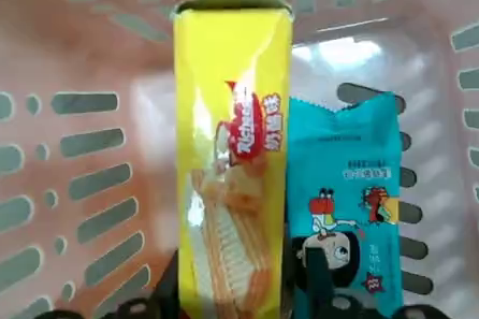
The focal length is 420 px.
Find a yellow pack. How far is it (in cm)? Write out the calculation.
Location: (233, 35)
Edges: (177, 183), (284, 183)
Size in the image = 284 − 177 = 107 px
Real size ≈ 2.9 cm
Depth = focal length × real size / size in the image = 420 × 2.9 / 107 = 11.4 cm
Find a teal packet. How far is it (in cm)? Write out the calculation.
Location: (345, 151)
Edges: (290, 230), (398, 229)
Size in the image = √((398 − 290)² + (230 − 229)²) = 108 px
Real size ≈ 4.4 cm
Depth = focal length × real size / size in the image = 420 × 4.4 / 108 = 17.1 cm
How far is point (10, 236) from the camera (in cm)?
12.5
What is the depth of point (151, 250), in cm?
20.5
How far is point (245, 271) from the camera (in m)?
0.114
